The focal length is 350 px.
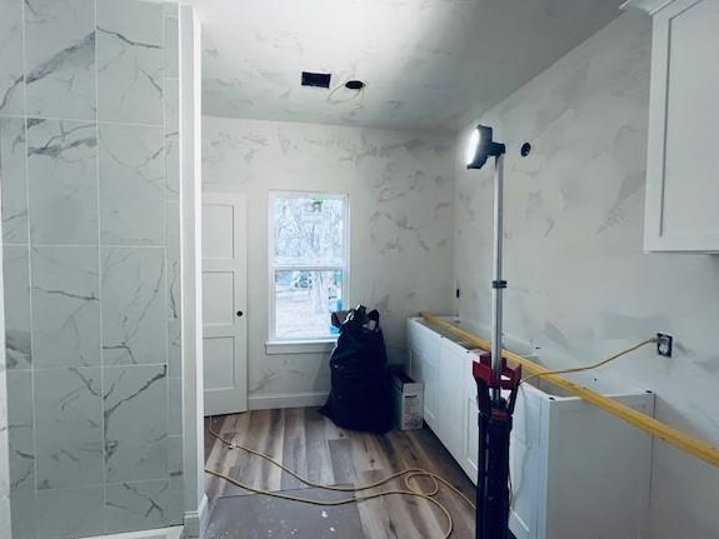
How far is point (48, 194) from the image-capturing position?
4.73 ft

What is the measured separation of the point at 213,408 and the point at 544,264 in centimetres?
269

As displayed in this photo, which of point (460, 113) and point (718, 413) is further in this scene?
point (460, 113)

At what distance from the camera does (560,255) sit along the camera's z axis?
2010 mm

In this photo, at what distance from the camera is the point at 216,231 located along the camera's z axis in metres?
2.84

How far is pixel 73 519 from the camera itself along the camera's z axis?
153 cm

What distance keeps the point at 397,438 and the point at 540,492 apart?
127cm

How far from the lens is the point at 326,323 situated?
3223mm

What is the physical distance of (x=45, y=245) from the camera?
1447 millimetres

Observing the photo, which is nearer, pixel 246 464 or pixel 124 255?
pixel 124 255

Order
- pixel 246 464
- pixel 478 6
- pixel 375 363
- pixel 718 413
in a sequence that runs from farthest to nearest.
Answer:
pixel 375 363
pixel 246 464
pixel 478 6
pixel 718 413

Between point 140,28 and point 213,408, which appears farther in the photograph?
point 213,408

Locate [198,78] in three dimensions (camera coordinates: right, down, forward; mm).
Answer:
(-750, -886, 1610)

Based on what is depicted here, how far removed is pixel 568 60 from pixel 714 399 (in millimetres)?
1713

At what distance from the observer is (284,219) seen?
122 inches

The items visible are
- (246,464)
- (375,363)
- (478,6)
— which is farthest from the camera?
(375,363)

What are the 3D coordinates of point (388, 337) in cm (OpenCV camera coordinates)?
(25, 61, 320)

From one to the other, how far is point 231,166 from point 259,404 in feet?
6.61

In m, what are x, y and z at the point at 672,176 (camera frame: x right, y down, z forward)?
(1.00, -0.30, 1.17)

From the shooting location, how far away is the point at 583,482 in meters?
1.48

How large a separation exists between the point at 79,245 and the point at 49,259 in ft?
0.42

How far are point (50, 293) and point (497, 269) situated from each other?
6.27ft

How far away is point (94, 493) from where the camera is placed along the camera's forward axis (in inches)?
60.5
